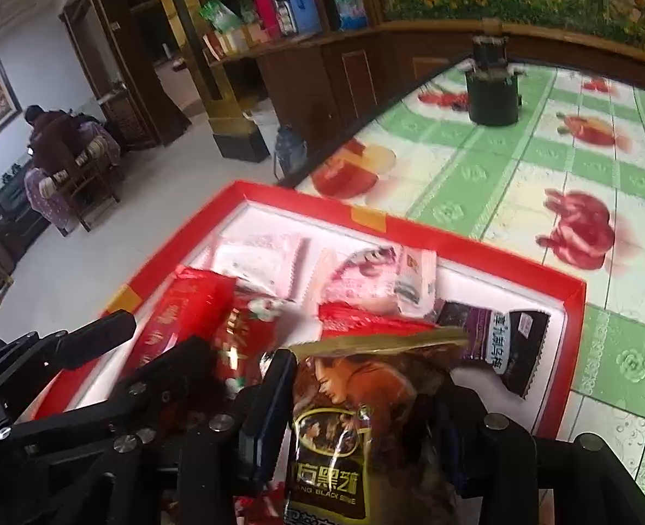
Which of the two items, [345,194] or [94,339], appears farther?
[345,194]

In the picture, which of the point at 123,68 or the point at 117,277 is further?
the point at 123,68

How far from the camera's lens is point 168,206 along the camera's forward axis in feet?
7.046

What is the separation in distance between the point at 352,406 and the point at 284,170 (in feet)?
5.121

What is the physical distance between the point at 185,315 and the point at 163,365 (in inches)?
1.79

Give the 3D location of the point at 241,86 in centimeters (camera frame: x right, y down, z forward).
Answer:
(-52.1, -108.9, 184.5)

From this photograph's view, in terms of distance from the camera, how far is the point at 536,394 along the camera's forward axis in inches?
5.00

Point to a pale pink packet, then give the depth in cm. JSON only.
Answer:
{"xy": [377, 278], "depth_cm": 16.8}

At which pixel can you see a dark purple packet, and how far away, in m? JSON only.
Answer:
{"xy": [497, 338], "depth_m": 0.130}

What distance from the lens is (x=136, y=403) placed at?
0.312ft

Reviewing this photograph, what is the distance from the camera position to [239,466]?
0.068m

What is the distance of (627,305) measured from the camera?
0.455ft

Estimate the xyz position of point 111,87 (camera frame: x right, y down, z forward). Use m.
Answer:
(-2.835, -2.296, 3.349)

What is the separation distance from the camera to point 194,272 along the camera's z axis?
0.618 ft

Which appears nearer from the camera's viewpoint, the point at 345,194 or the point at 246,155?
the point at 345,194

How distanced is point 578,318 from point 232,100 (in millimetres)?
2158

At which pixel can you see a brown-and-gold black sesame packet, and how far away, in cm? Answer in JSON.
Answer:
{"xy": [344, 447], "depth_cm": 8.0}

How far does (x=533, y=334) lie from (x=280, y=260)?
0.163 metres

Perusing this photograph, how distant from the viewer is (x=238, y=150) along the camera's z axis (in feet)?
7.195

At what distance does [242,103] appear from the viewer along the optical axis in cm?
190.2

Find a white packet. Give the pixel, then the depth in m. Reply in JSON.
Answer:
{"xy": [257, 261], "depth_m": 0.233}
